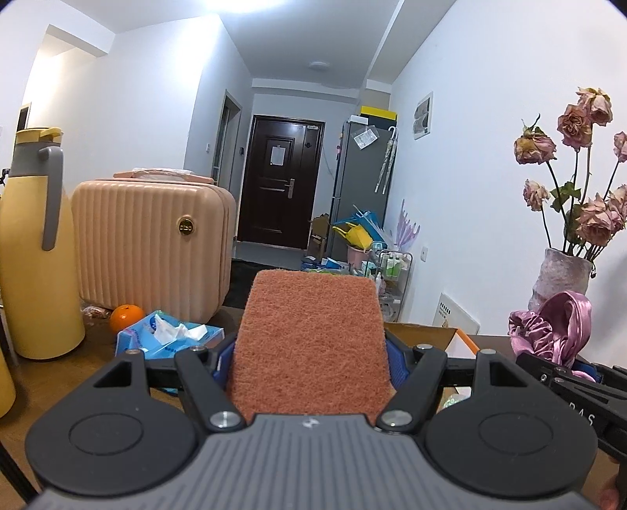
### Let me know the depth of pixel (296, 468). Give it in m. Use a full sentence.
In this image, the depth of pixel (296, 468) is roughly 0.04 m.

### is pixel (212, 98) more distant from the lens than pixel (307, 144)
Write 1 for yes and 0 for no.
0

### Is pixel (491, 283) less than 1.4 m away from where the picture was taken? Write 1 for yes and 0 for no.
1

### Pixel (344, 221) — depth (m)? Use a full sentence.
In camera coordinates, pixel (344, 221) has a depth of 2.87 m.

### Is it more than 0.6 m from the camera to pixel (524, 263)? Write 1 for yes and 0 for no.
1

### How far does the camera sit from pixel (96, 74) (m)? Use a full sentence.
Pixel (96, 74) appears at a camera distance of 2.12 m.

